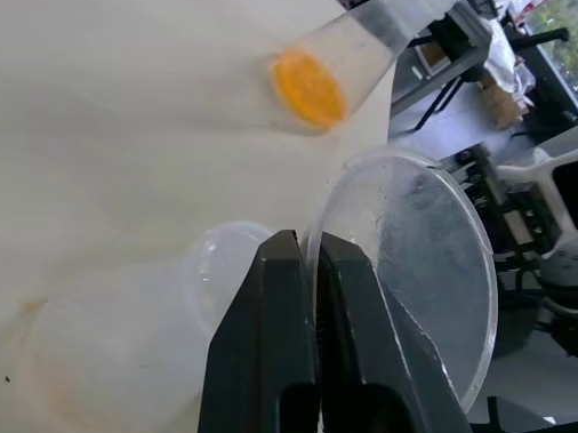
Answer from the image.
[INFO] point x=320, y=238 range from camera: 8.9 cm
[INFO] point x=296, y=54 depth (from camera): 43.2 cm
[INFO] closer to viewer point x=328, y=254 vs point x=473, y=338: Point x=328, y=254
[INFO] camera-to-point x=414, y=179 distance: 13.8 cm
